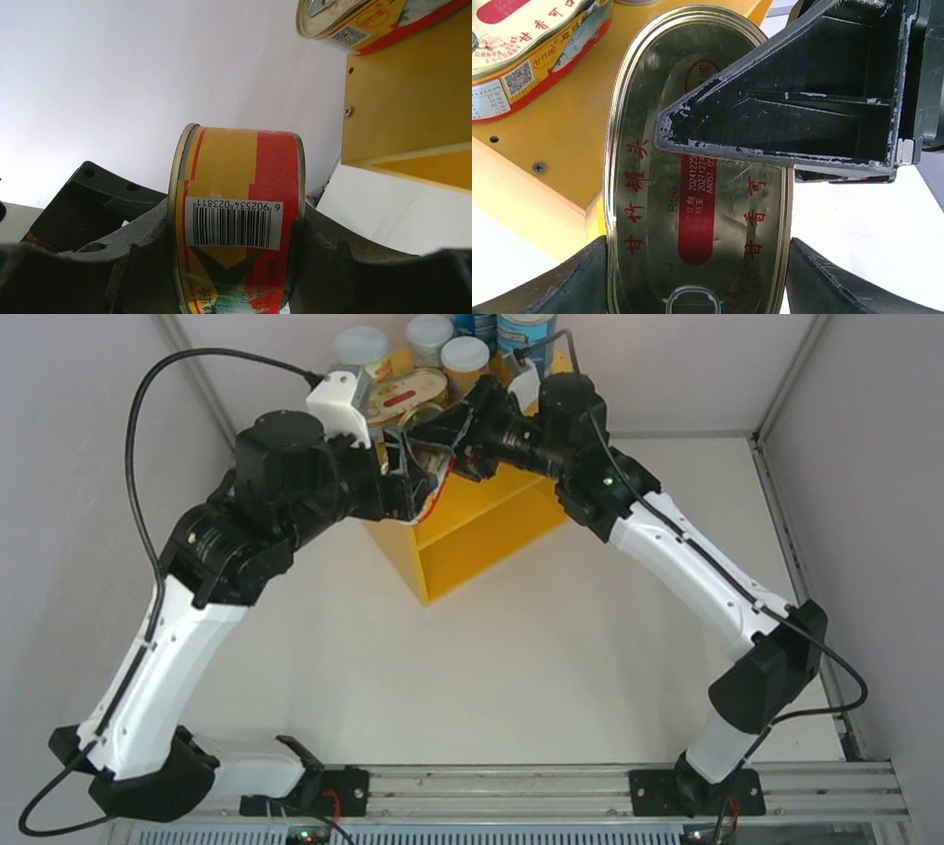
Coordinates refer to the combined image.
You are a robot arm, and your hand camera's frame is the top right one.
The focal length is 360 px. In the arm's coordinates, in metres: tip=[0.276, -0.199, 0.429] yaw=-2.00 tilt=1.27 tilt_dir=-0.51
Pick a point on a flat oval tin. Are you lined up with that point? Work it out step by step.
Flat oval tin: pixel (697, 257)
Going straight down, the gripper lands at: (699, 245)
Offset right in the picture ≈ -0.003 m
Offset up in the picture ≈ -0.008 m
Picture right, in the arm's axes = (cos(yaw), sin(yaw)) = (cos(-2.00), sin(-2.00)) = (-0.416, -0.909)
Picture up, in the arm's axes = (-sin(yaw), cos(yaw)) = (0.909, -0.416)
Move = offset right × picture right + offset up × picture up = -0.003 × (-0.416, -0.909) + (-0.008) × (0.909, -0.416) = (-0.006, 0.006) m
New position = tip + move = (0.276, -0.199) + (-0.006, 0.006) = (0.270, -0.193) m
Distance to move = √((-0.006)² + 0.006²) = 0.008 m
Lined up (within 0.02 m)? 0.008 < 0.02, so yes
